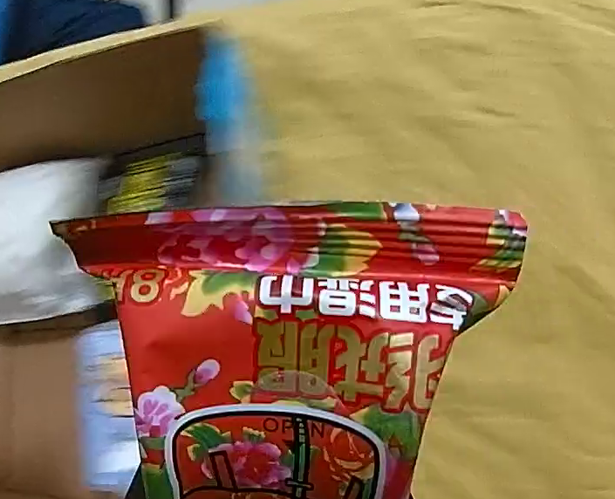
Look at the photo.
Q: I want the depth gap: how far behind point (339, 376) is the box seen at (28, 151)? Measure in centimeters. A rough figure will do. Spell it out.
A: Twenty-six centimetres
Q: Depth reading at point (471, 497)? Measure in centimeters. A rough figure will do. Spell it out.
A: Twenty-six centimetres
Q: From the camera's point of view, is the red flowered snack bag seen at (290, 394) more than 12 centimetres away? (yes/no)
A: No
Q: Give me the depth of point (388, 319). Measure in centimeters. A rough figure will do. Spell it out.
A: Eight centimetres
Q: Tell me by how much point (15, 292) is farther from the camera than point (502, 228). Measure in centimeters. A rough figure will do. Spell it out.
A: Twenty-one centimetres
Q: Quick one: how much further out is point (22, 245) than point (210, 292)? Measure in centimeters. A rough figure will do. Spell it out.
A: Twenty-one centimetres
